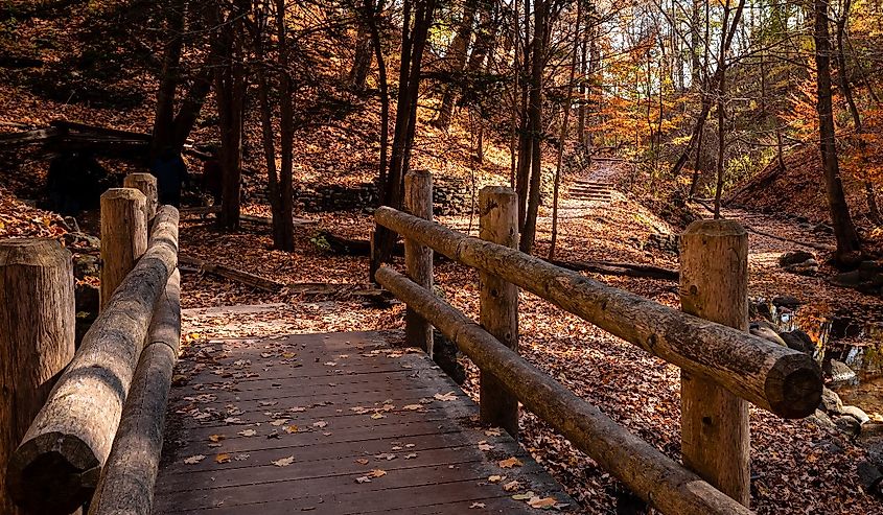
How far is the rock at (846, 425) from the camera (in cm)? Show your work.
Edges: (832, 418), (861, 430)
Physical size ~ 39.6 cm
Apparent size = sqrt((861 - 832)**2 + (430 - 418)**2) = 31 px
Focal length ~ 740 px
Distance from the camera = focal length * physical size / apparent size = 740 * 39.6 / 31 = 945.3 cm
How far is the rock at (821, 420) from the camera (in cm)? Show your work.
Edges: (810, 415), (835, 428)
Physical size ~ 34.3 cm
Apparent size = sqrt((835 - 810)**2 + (428 - 415)**2) = 28 px
Distance from the camera = focal length * physical size / apparent size = 740 * 34.3 / 28 = 906.5 cm
